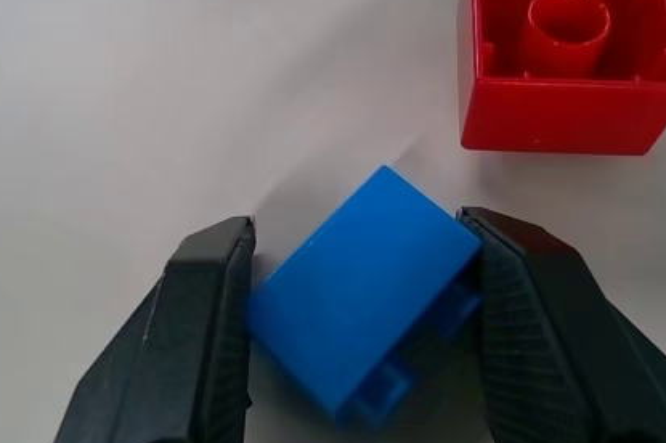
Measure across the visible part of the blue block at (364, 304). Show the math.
Physical span ≈ 3.1 cm
Edge pixels: (295, 381), (447, 213)
Span in pixels = sqrt((447 - 295)^2 + (381 - 213)^2) = 227 px
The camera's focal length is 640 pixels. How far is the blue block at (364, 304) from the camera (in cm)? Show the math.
Distance from the camera = focal length * physical span / span in pixels = 640 * 3.1 / 227 = 8.7 cm
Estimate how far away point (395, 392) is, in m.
0.086
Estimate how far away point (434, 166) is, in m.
0.109
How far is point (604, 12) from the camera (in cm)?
9.8
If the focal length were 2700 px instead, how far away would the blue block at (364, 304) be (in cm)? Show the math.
Distance from the camera = focal length * physical span / span in pixels = 2700 * 3.1 / 227 = 36.9 cm
